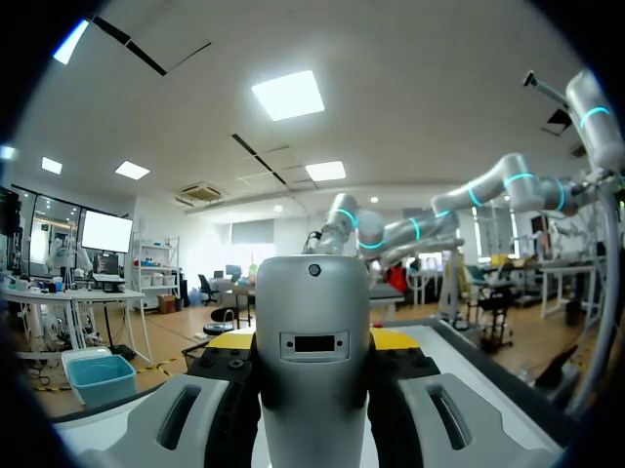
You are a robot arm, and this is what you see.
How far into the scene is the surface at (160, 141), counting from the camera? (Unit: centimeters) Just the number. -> 192.0
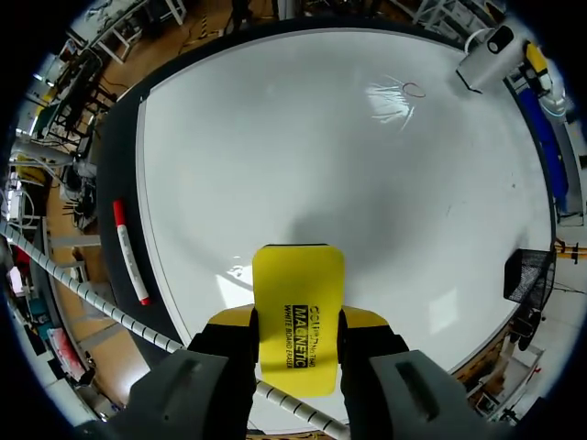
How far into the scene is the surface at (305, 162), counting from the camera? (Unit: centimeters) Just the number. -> 17.7
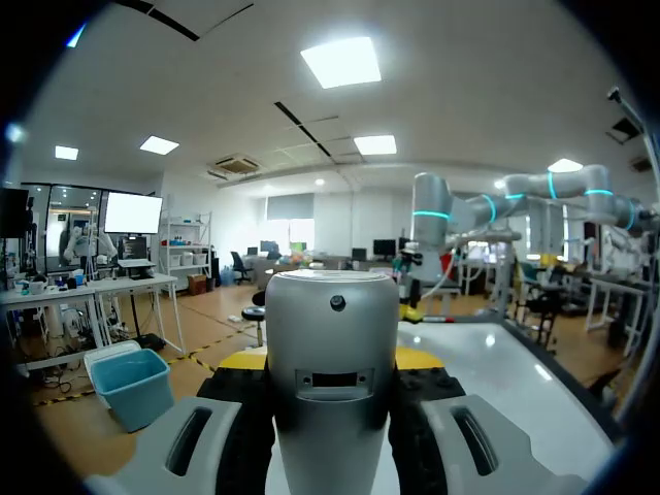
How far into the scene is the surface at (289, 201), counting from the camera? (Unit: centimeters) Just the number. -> 538.0
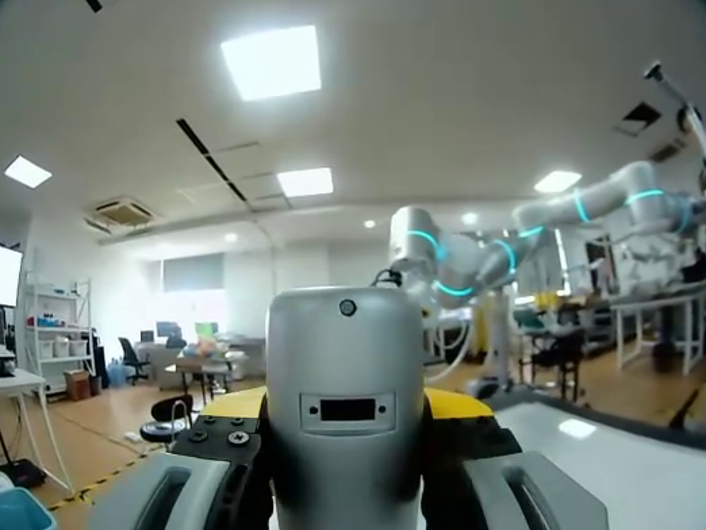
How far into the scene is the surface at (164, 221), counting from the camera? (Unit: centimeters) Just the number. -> 364.8
